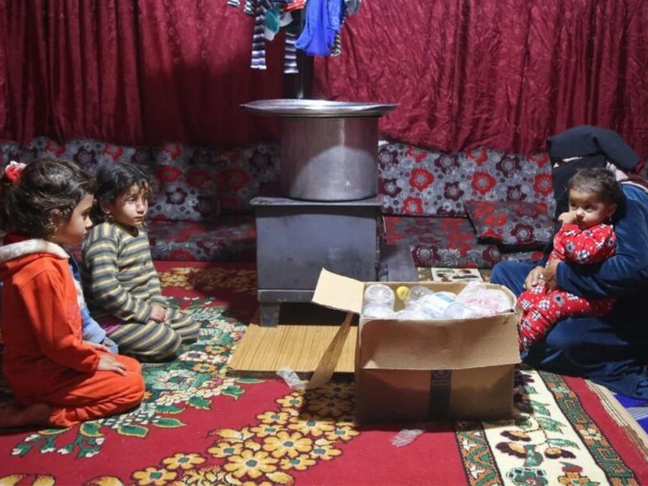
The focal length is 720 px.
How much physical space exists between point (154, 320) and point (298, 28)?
1.57 m

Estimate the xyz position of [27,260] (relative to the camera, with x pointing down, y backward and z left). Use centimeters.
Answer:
(5, -196, 81)

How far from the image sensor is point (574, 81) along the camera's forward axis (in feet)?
13.0

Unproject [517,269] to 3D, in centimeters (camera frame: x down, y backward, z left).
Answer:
(11, -291, -79)

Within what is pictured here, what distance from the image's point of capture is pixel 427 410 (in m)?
2.08

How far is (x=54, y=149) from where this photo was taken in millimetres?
4272

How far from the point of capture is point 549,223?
3.58m

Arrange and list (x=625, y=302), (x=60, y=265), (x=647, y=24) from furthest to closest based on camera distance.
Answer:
(x=647, y=24) > (x=625, y=302) > (x=60, y=265)

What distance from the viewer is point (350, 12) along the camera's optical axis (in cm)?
341

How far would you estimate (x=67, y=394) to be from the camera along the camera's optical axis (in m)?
2.05

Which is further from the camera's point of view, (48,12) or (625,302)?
(48,12)

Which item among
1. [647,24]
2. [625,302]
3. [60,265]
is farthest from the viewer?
[647,24]

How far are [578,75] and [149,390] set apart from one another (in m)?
2.93

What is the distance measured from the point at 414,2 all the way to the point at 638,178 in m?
2.00

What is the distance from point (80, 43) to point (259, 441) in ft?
9.92

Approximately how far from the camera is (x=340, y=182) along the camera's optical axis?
273 cm

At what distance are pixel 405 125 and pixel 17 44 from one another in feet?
7.56

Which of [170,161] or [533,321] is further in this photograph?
[170,161]

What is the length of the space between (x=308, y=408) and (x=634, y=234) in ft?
3.82

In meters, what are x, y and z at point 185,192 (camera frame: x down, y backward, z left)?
(-0.29, -4.15, 0.80)

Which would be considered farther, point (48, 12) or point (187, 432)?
point (48, 12)

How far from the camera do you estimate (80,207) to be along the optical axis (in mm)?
2056

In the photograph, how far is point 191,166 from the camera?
164 inches
